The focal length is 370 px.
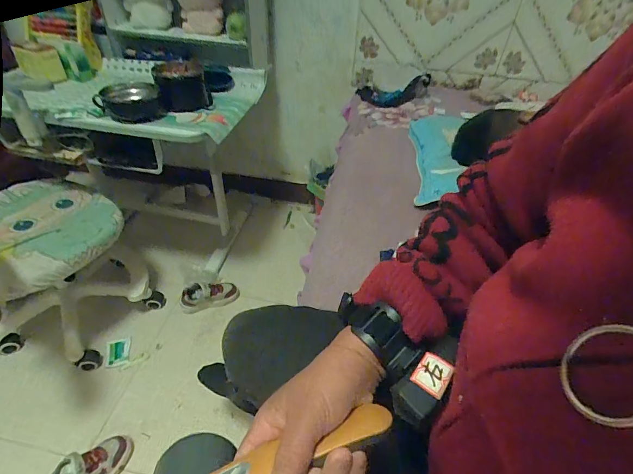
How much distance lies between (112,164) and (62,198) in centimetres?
20.9

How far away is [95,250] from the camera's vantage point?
1019mm

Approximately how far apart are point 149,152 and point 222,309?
2.067ft

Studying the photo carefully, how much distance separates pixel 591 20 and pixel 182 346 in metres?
1.773

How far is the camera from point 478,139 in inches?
33.80

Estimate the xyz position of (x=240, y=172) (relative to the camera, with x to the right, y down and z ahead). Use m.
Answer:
(-0.386, -0.325, 1.850)

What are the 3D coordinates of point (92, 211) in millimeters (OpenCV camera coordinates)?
(-660, -75, 1081)

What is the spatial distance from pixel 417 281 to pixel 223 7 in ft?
4.429

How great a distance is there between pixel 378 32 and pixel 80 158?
1171mm

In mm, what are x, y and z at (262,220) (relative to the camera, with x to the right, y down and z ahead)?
(-264, -81, 1790)

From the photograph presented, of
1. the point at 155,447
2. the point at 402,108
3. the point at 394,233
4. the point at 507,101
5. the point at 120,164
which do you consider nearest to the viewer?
the point at 394,233

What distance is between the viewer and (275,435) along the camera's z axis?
0.250 meters

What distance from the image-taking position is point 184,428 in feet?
3.460

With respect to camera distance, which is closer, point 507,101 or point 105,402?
point 105,402

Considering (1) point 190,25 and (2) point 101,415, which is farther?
(1) point 190,25

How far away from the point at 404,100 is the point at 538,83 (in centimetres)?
57.9

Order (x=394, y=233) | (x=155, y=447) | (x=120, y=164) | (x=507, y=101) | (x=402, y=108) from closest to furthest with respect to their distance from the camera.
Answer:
(x=394, y=233)
(x=155, y=447)
(x=120, y=164)
(x=402, y=108)
(x=507, y=101)

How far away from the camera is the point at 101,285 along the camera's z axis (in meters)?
1.302

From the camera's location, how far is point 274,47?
1742 millimetres

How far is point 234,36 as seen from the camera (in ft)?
4.206

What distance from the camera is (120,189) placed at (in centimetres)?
180.5

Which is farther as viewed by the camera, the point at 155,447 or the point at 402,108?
the point at 402,108

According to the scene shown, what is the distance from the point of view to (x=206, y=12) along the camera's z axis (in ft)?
4.186
